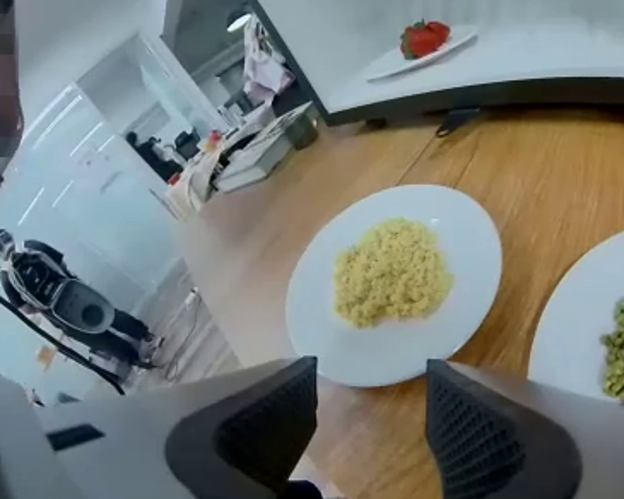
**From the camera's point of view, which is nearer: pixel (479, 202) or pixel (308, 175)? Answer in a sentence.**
Pixel (479, 202) sits closer.

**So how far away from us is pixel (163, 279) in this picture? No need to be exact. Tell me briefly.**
Roughly 133 in.

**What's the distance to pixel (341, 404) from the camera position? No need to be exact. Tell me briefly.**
About 5 in from the camera.

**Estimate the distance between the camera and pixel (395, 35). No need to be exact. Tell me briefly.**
13 in or so.

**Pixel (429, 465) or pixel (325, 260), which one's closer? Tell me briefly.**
Looks like pixel (429, 465).

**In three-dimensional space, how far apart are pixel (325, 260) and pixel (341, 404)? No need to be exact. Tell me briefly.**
approx 4 in

